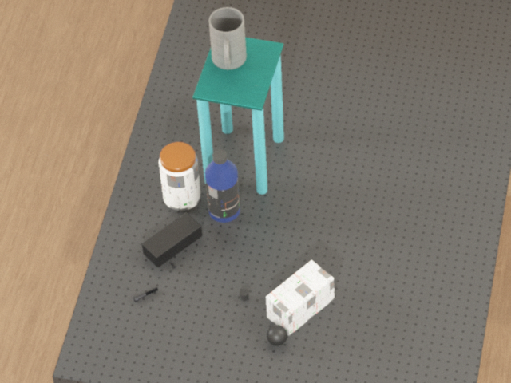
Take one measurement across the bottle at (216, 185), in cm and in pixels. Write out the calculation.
Physical size ≈ 6.7 cm
Endpoints: (206, 187), (237, 184)
Size in pixels = √((237 - 206)² + (187 - 184)²) = 31 px
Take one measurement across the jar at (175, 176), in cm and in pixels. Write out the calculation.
Physical size ≈ 7.8 cm
Endpoints: (161, 178), (198, 174)
Size in pixels = √((198 - 161)² + (178 - 174)²) = 37 px
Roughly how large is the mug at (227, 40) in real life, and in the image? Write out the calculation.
Physical size ≈ 12.9 cm
Endpoints: (225, 7), (229, 68)
Size in pixels = √((229 - 225)² + (68 - 7)²) = 61 px
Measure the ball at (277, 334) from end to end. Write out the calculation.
Physical size ≈ 4.2 cm
Endpoints: (277, 325), (277, 345)
Size in pixels = 345 - 325 = 20 px
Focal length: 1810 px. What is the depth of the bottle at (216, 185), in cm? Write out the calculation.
Distance from the camera = focal length × physical size / size in pixels = 1810 × 6.7 / 31 = 391.2 cm
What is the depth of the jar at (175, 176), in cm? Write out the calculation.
Distance from the camera = focal length × physical size / size in pixels = 1810 × 7.8 / 37 = 381.6 cm
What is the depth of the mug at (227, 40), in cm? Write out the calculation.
Distance from the camera = focal length × physical size / size in pixels = 1810 × 12.9 / 61 = 382.8 cm
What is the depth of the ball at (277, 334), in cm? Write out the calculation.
Distance from the camera = focal length × physical size / size in pixels = 1810 × 4.2 / 20 = 380.1 cm
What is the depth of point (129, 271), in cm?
382.1
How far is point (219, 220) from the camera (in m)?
3.889
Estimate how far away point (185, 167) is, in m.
3.804
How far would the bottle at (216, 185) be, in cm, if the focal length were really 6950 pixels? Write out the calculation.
Distance from the camera = focal length × physical size / size in pixels = 6950 × 6.7 / 31 = 1502.1 cm
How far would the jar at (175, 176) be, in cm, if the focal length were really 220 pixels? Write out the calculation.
Distance from the camera = focal length × physical size / size in pixels = 220 × 7.8 / 37 = 46.4 cm
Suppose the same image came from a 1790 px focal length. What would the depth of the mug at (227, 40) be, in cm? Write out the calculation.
Distance from the camera = focal length × physical size / size in pixels = 1790 × 12.9 / 61 = 378.5 cm
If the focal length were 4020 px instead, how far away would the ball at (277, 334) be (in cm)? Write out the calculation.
Distance from the camera = focal length × physical size / size in pixels = 4020 × 4.2 / 20 = 844.2 cm
